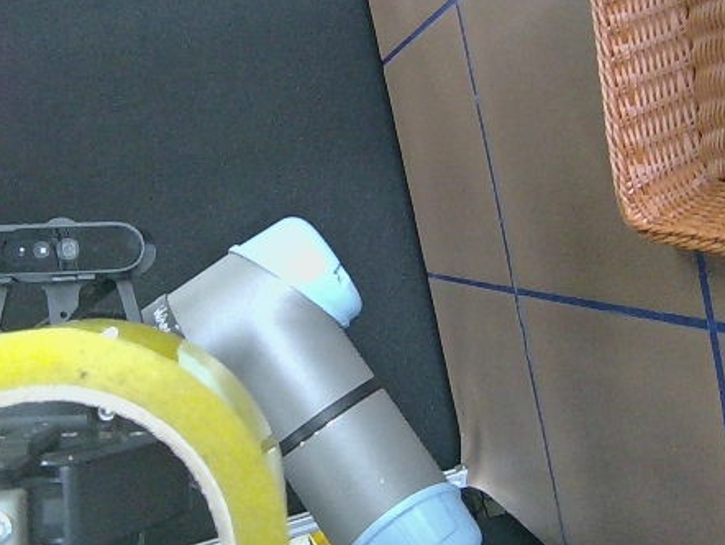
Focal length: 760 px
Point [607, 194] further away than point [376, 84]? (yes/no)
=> No
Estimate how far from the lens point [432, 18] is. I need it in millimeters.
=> 1106
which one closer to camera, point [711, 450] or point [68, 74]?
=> point [711, 450]
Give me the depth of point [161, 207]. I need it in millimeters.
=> 1376
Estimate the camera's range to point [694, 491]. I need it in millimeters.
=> 743
